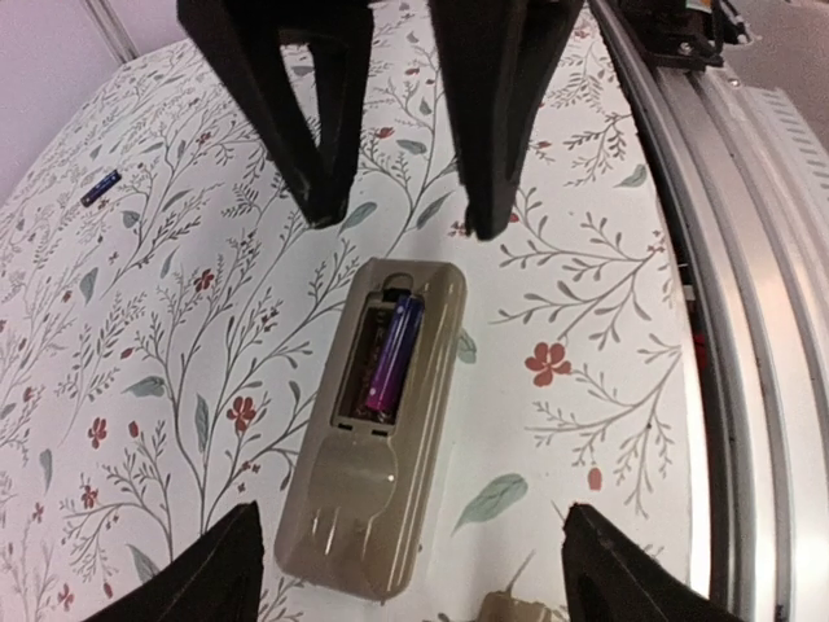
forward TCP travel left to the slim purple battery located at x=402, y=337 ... 8 centimetres
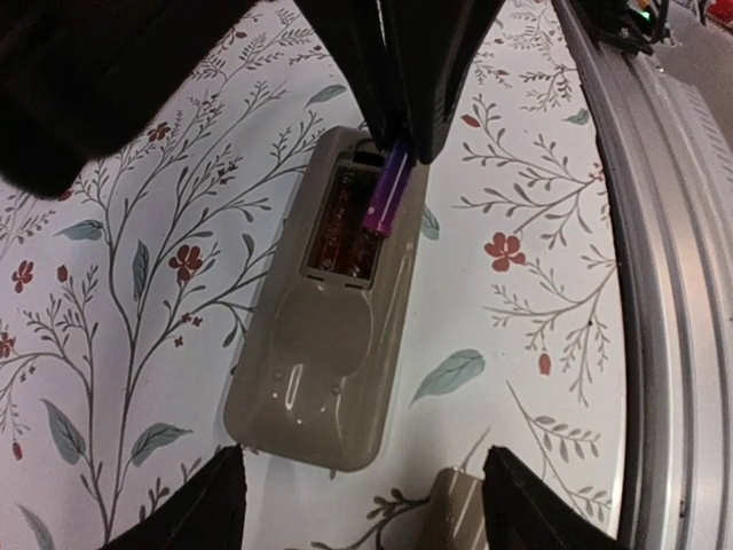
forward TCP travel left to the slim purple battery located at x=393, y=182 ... 6 centimetres
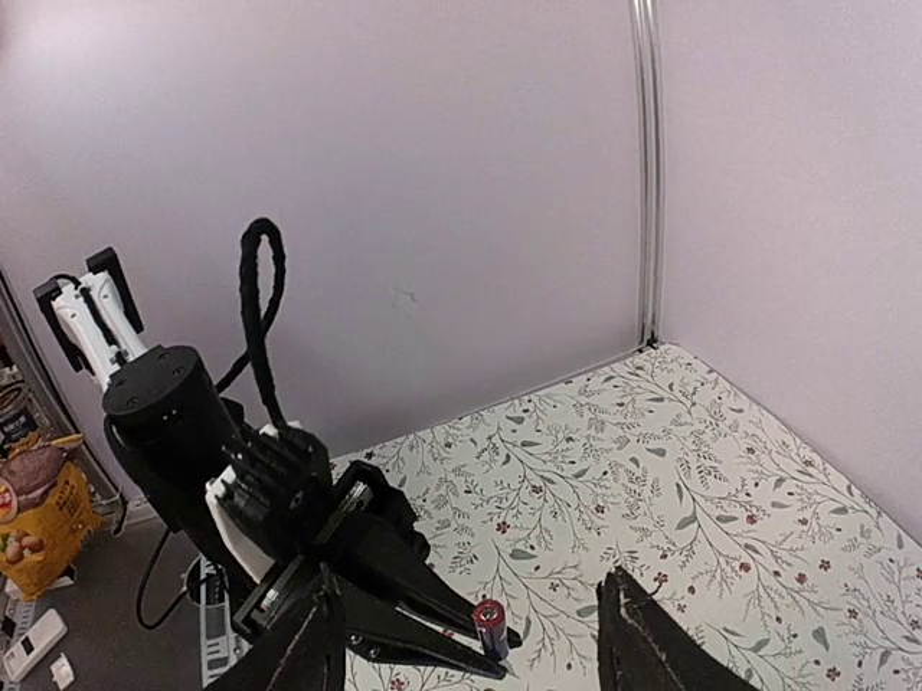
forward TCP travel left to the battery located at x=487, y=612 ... 3 centimetres
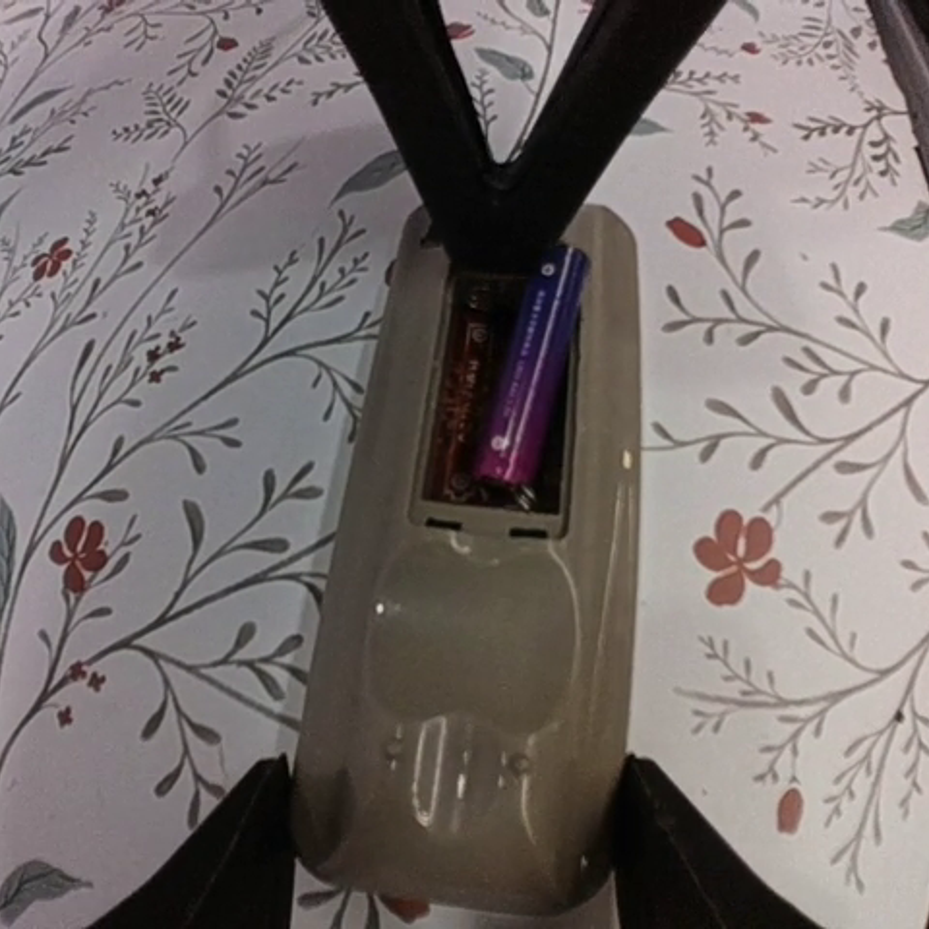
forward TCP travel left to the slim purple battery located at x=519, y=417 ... 3 centimetres
